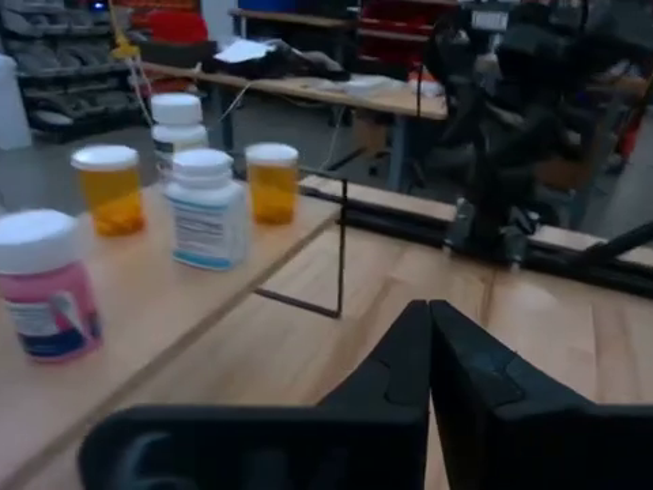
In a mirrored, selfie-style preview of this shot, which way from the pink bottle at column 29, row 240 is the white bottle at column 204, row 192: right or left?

Left

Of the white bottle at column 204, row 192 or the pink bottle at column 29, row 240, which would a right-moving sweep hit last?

The white bottle

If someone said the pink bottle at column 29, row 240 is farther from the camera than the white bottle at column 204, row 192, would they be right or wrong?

Wrong

